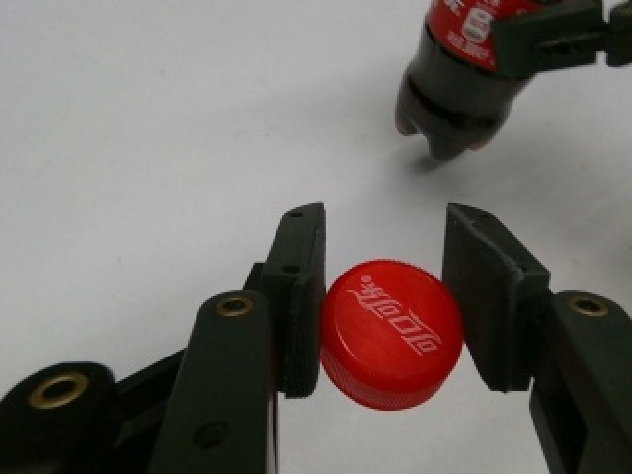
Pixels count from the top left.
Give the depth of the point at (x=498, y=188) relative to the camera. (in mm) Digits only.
274
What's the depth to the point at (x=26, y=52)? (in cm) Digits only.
28.2
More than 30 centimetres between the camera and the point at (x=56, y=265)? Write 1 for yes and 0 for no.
0
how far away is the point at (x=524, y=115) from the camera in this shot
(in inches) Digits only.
12.3
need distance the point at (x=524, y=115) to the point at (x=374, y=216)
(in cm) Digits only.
16.0
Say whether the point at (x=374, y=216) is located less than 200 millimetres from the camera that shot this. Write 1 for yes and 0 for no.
0
